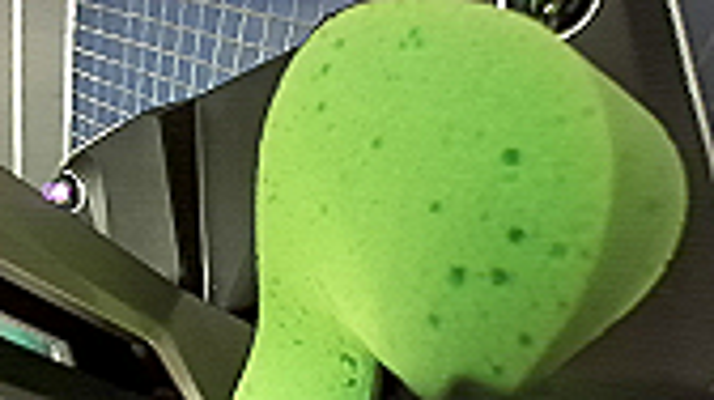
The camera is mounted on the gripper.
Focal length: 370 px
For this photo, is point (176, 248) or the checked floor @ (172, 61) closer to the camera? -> point (176, 248)
